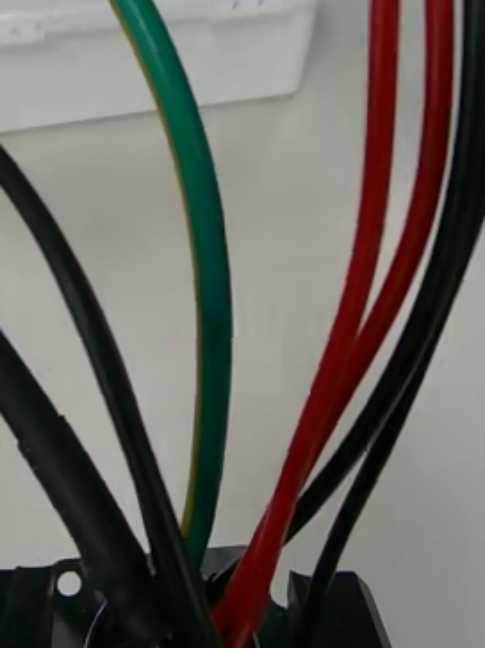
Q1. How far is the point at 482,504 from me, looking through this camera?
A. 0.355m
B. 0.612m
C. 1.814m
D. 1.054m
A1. A

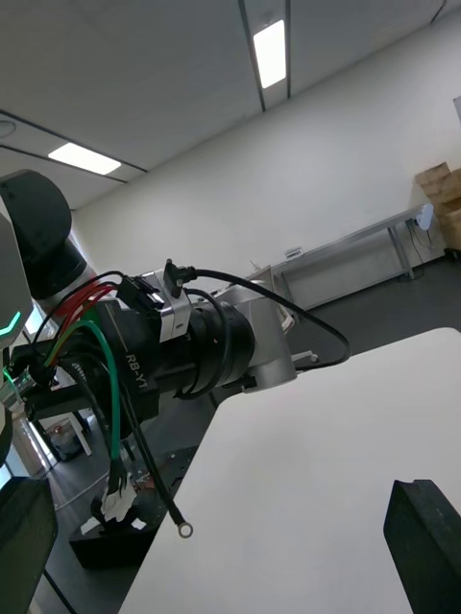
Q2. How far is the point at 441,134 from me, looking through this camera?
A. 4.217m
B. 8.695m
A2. A

